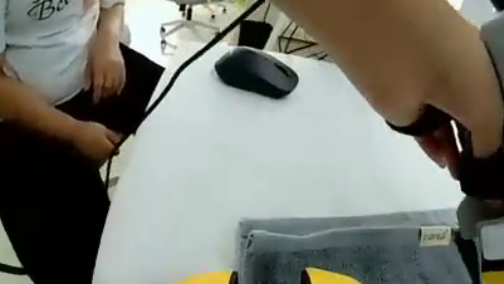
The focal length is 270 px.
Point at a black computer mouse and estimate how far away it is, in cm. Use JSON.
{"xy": [248, 69], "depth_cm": 28.8}
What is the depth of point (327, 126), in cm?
28.5
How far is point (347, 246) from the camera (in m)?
0.17
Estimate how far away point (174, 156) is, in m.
0.21
